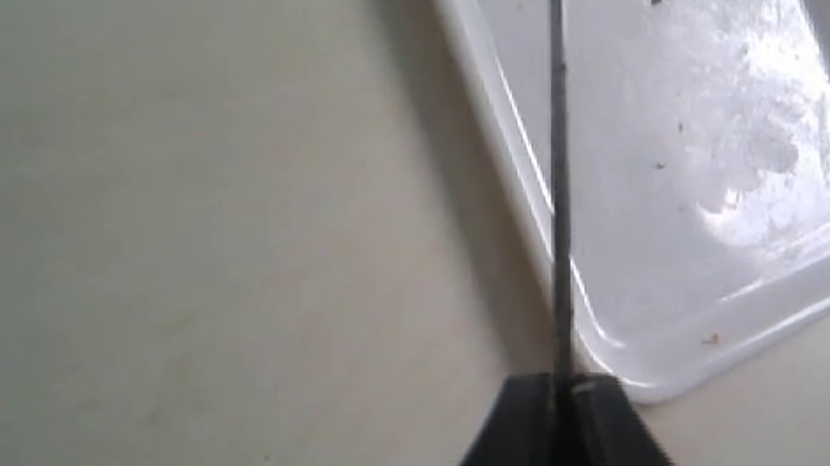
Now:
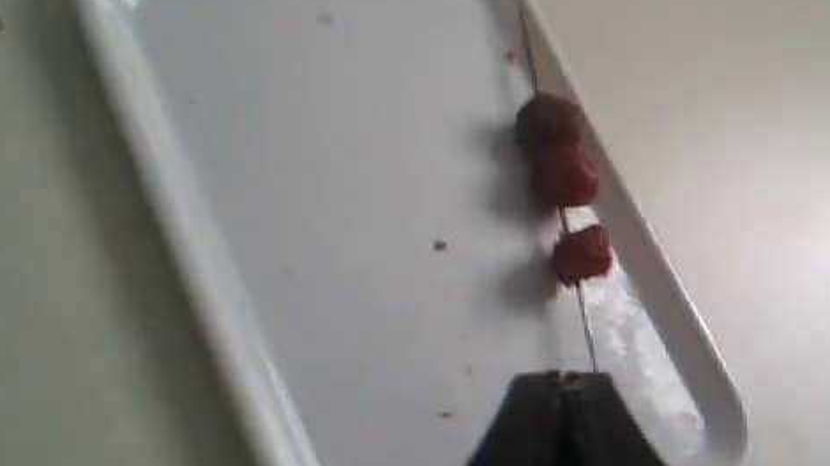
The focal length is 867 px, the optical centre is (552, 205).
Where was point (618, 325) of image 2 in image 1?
[813, 101]
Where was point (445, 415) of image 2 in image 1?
[660, 166]
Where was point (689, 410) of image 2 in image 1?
out of view
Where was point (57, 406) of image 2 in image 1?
[321, 109]
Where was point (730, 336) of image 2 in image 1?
out of view
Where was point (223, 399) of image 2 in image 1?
[466, 124]
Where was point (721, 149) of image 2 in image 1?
out of view
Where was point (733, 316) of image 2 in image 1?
out of view
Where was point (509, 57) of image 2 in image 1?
out of view
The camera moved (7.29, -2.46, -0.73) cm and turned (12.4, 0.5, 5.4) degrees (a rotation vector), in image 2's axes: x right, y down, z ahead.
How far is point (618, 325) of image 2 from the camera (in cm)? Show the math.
Same point in image 1: (813, 101)
Lens distortion: small
With the camera's turn undone = (813, 101) rotated by (-12.4, -0.5, -5.4) degrees = (801, 266)
Disparity in x = 801 - 618 = 183 px
Pixels from centre = 801 - 552 = 249 px
Depth = (focal length · move right - pixels from centre · move ahead) / disparity = (867 · 7.29 - 249 · (-0.73)) / 183 = (6320.43 - (-181.77)) / 183 = 6502.2 / 183 = 35.5 cm
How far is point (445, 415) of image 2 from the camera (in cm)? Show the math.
Same point in image 1: (660, 166)
Lens distortion: small
With the camera's turn undone = (660, 166) rotated by (-12.4, -0.5, -5.4) degrees = (658, 345)
Disparity in x = 658 - 445 = 213 px
Pixels from centre = 658 - 552 = 106 px
Depth = (focal length · move right - pixels from centre · move ahead) / disparity = (867 · 7.29 - 106 · (-0.73)) / 213 = (6320.43 - (-77.38)) / 213 = 6397.81 / 213 = 30.0 cm
